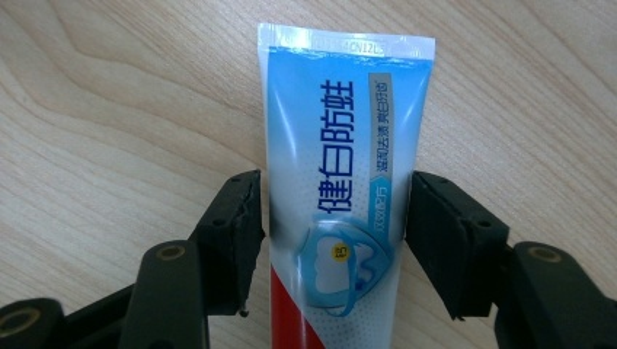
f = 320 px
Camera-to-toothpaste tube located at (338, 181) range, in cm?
9.6

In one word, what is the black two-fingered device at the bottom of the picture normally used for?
Gripping

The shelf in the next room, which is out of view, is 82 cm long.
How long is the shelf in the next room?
82 cm

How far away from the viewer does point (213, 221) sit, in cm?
6.9

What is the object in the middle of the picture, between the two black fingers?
A tube of toothpaste

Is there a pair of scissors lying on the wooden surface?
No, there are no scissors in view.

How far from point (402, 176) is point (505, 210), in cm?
5.9

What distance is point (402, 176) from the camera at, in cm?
8.6

